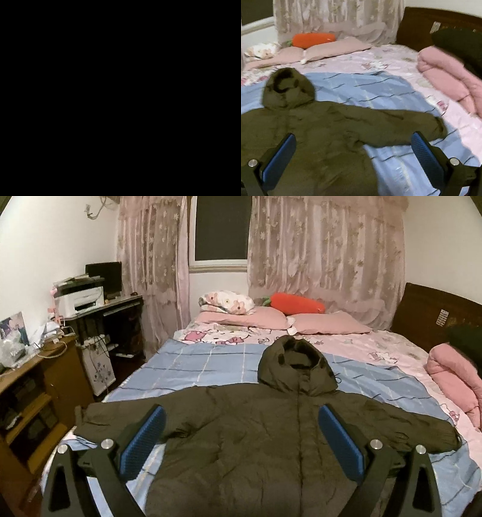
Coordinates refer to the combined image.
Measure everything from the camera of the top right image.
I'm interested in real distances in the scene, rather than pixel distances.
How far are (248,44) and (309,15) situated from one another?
859 mm

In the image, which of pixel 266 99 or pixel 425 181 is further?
pixel 266 99

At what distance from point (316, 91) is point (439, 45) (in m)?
0.802

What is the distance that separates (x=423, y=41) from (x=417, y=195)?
1529mm

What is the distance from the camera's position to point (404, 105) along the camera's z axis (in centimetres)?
62.3

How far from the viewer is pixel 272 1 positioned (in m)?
1.073

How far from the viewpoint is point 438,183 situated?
0.066m

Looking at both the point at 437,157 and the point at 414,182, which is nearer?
the point at 437,157

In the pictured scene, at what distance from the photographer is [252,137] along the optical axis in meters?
0.389

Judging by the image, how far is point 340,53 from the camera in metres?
1.268

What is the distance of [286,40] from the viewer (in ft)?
4.268

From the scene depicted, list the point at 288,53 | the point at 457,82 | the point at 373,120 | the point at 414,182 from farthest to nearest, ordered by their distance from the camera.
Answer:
the point at 288,53 → the point at 457,82 → the point at 373,120 → the point at 414,182

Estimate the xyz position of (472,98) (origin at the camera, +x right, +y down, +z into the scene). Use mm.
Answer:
(585, 8, 549)

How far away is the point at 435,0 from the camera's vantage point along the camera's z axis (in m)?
1.069

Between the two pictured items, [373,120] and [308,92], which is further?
[308,92]

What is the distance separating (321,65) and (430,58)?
0.831m

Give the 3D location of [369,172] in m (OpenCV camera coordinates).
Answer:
(0.023, 0.184, 0.304)

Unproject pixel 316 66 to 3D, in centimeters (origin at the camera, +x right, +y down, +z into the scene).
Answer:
(-36.0, -25.1, 104.2)

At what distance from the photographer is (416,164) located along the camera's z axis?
36.5cm

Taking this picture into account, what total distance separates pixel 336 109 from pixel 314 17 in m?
1.317

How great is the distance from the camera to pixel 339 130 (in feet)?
1.458

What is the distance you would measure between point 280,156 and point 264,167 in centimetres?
1.9

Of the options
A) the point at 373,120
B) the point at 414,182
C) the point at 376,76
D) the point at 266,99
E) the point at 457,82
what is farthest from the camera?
the point at 376,76
